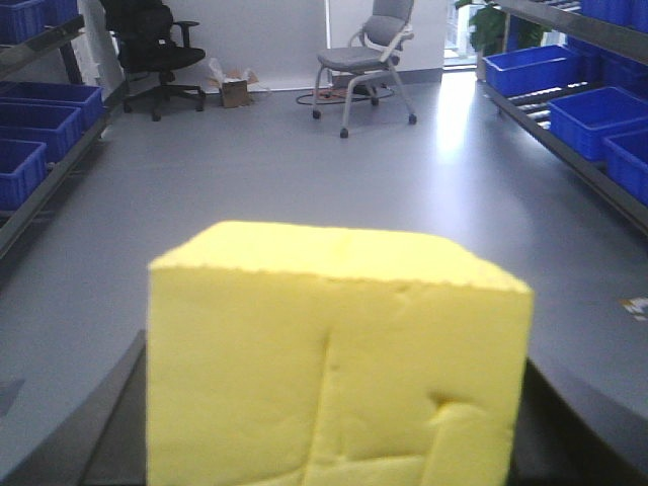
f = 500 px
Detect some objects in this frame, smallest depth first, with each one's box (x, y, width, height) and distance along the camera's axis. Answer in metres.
1. metal shelf rack: [0, 15, 106, 245]; 2.090 m
2. blue plastic bin: [0, 139, 47, 72]; 2.154 m
3. blue plastic bin: [548, 87, 100, 74]; 2.356 m
4. blue plastic bin: [0, 102, 81, 60]; 2.598 m
5. blue plastic bin: [0, 82, 104, 49]; 2.793 m
6. blue plastic bin: [485, 46, 96, 50]; 2.889 m
7. gray office chair: [313, 0, 104, 139]; 3.181 m
8. cardboard box: [221, 80, 30, 28]; 3.782 m

